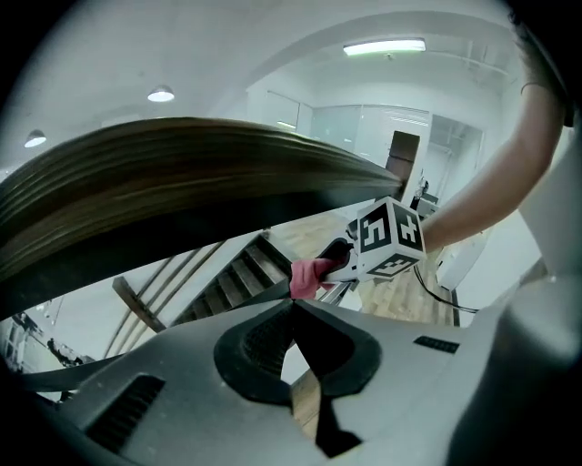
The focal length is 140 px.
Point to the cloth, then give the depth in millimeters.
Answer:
[309,277], 264 millimeters

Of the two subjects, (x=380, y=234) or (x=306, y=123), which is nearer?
(x=380, y=234)

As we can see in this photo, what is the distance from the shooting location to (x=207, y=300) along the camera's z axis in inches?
62.29

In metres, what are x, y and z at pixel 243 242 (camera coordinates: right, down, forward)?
(-0.732, 0.141, 1.930)

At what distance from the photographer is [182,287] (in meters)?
1.54

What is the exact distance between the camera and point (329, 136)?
2.83 metres

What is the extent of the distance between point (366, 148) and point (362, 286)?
2.60 m

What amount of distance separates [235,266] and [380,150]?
10.629 feet

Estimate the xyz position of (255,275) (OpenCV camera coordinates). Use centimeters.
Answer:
(-48.6, 54.9, 170.4)

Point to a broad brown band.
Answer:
(181, 173)

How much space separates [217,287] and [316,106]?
14.325ft

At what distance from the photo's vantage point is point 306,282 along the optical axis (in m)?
0.26

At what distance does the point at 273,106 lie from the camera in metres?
2.36

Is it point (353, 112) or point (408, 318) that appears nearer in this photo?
point (408, 318)

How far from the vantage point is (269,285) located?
5.181 feet

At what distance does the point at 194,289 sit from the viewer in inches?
66.01

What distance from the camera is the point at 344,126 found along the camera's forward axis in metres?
2.50

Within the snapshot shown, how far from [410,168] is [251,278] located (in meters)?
1.83

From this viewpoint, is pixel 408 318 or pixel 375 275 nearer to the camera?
pixel 375 275
